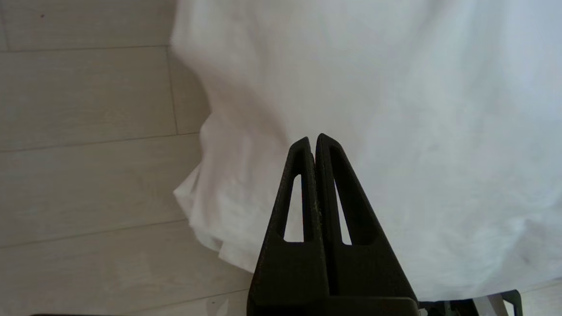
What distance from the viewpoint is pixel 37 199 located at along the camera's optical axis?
0.67 meters

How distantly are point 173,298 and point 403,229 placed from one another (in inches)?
28.27

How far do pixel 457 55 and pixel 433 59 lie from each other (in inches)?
0.44

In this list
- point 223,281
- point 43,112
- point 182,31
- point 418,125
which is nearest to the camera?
point 418,125

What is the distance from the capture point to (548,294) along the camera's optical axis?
101.8 cm

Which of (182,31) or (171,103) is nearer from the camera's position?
(182,31)

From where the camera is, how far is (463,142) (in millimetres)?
155

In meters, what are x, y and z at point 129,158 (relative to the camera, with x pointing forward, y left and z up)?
(0.697, 0.333, -0.001)

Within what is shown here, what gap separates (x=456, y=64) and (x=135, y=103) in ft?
2.23

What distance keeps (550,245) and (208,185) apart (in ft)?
0.81

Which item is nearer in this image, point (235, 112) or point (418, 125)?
point (418, 125)

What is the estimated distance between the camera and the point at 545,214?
0.20 m

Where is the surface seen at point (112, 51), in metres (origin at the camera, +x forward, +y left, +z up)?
(0.669, 0.354, 0.226)

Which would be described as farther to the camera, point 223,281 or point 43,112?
point 223,281

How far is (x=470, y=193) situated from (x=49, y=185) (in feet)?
2.54

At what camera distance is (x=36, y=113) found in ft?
2.12

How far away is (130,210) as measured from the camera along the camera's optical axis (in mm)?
713

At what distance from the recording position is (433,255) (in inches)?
8.41

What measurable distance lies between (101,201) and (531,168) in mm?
755

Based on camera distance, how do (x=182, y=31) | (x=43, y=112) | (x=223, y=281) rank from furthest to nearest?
(x=223, y=281) → (x=43, y=112) → (x=182, y=31)

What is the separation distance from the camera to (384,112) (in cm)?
14.6

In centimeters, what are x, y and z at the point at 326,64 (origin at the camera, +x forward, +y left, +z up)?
(14.4, -2.1, 4.3)

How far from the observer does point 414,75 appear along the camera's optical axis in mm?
138
